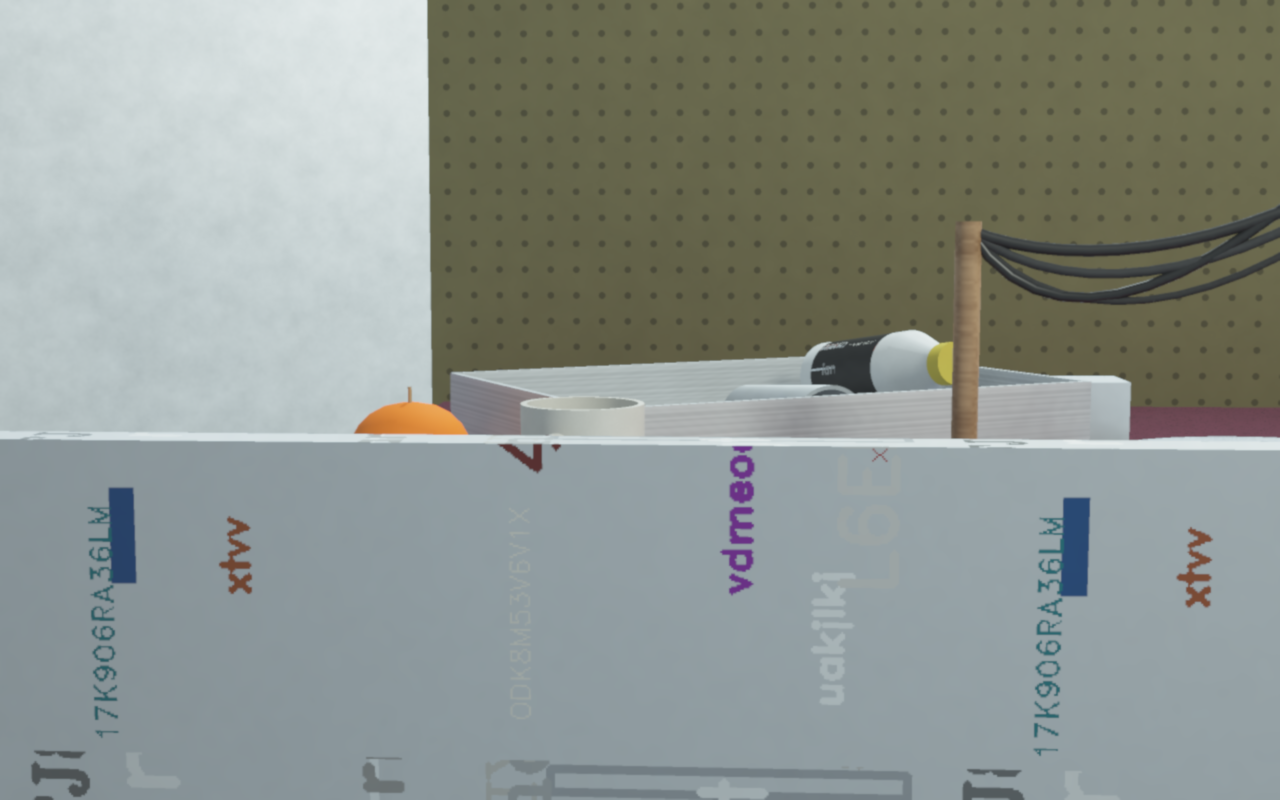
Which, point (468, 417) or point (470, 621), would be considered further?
point (468, 417)

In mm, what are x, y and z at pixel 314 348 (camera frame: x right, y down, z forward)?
(-640, -101, 3365)

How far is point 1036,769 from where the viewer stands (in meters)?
0.558

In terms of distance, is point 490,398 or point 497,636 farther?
point 490,398

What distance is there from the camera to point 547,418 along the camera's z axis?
87.5cm

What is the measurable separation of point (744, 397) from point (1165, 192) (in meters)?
0.625

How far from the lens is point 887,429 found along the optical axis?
1127mm

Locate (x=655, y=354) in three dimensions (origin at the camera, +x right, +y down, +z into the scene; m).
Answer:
(0.016, -0.046, 1.730)

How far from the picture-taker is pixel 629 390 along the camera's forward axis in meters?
1.325

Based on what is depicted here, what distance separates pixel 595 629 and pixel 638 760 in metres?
0.046

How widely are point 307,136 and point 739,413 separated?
2409 millimetres

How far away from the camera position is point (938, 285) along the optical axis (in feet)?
5.595

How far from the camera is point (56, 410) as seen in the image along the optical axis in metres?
3.238

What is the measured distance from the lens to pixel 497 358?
1.740 metres

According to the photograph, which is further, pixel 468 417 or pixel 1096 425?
pixel 1096 425

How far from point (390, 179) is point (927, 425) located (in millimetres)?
2378

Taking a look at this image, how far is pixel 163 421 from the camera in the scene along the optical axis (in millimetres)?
3297
